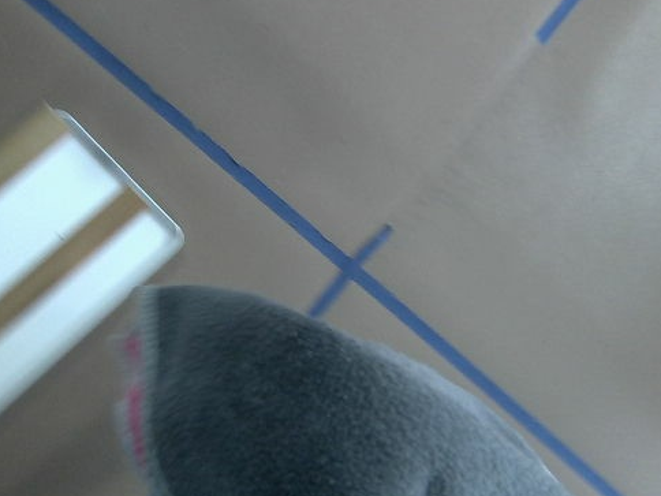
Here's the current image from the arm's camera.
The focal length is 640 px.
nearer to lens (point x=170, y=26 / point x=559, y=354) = point x=170, y=26
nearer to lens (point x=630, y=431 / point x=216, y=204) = point x=216, y=204
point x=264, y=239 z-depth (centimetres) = 40
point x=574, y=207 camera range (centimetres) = 45
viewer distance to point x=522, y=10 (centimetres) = 44
